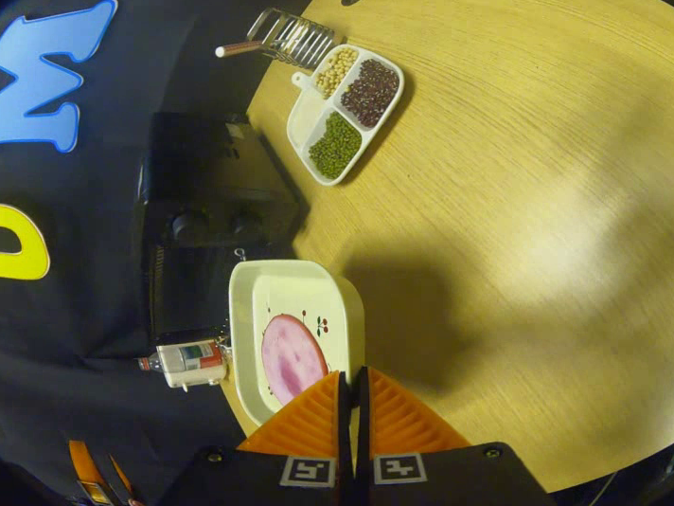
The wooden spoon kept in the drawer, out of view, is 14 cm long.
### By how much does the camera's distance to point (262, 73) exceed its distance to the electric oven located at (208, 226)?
5.6 inches

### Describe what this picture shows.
An orange-tipped gripper reaches toward a pale container holding a pink round item on a wooden table, with a divided dish of beans and a black oven nearby.

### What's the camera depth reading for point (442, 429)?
3.3 inches

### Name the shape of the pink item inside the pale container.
Round and flat

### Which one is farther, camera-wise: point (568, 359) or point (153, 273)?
Point (153, 273)

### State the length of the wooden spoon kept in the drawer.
14 cm

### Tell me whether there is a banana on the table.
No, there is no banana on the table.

